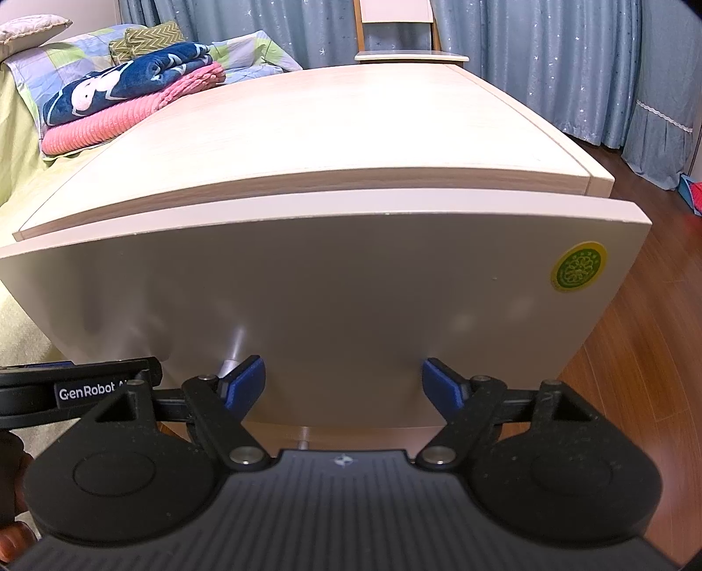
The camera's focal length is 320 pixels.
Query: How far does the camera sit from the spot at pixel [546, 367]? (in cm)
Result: It's roughly 14.2 centimetres from the lens.
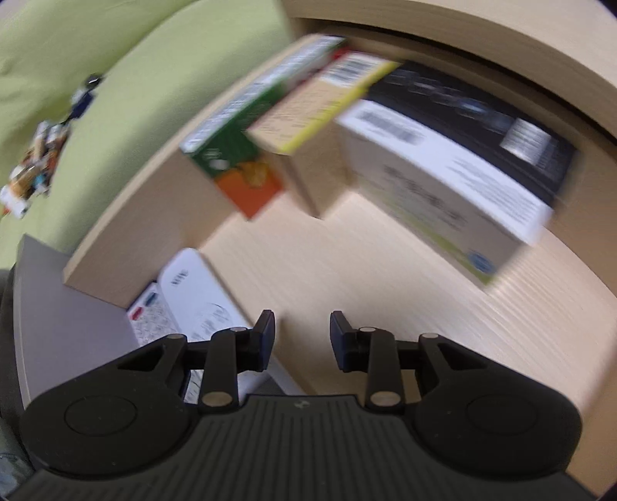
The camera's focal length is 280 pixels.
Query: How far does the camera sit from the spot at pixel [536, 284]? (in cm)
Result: It's roughly 14.4 centimetres from the lens.
